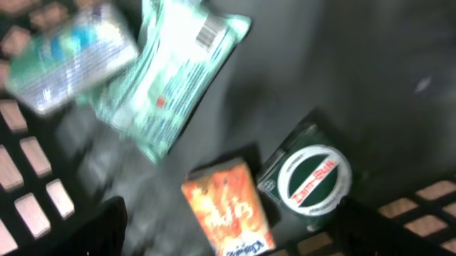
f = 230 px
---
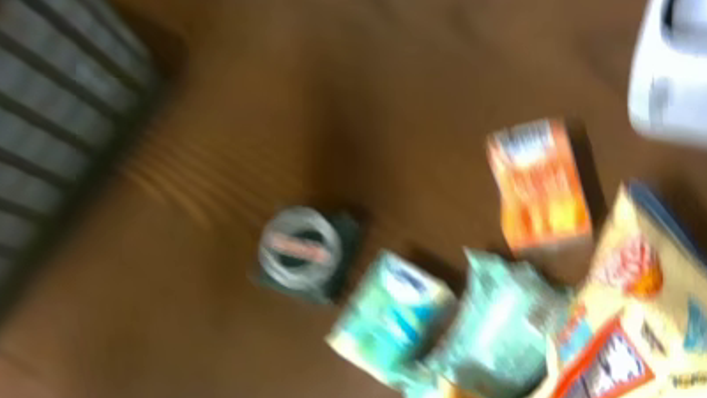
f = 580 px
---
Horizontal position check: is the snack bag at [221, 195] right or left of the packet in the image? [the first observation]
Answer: Right
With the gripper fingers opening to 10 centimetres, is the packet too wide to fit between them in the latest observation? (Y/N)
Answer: N
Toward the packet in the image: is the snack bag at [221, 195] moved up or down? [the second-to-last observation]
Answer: Up
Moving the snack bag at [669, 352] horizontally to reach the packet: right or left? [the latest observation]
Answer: Left
